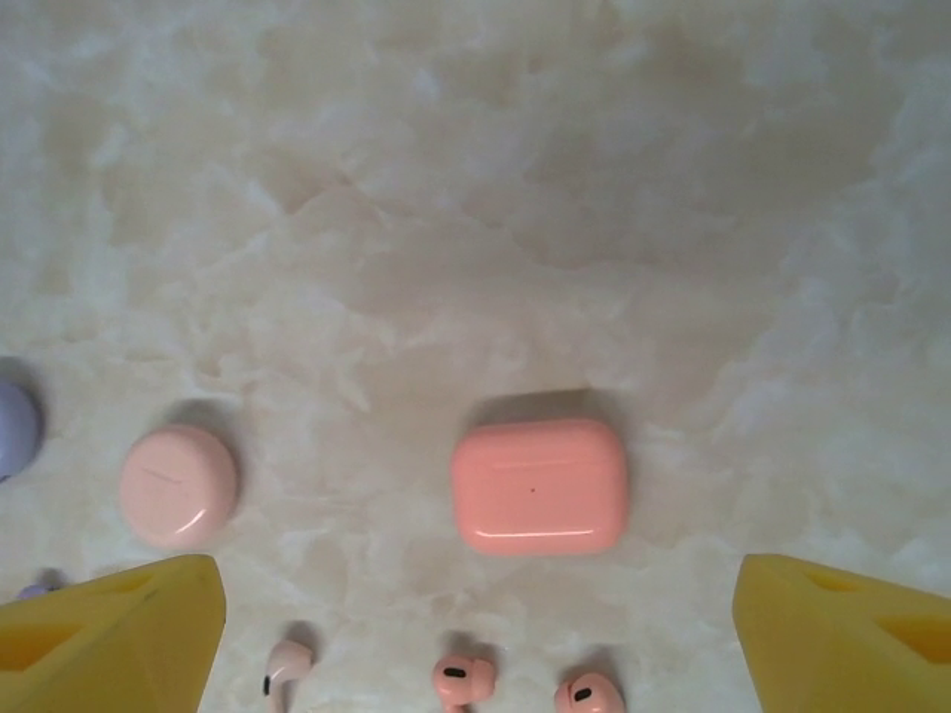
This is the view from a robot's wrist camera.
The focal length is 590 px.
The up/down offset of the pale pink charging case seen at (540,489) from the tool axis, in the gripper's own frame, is 4.9 centimeters down.
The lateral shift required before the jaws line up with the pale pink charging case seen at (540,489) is 2.1 centimeters right.
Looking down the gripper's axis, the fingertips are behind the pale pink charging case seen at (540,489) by 8.6 centimeters.
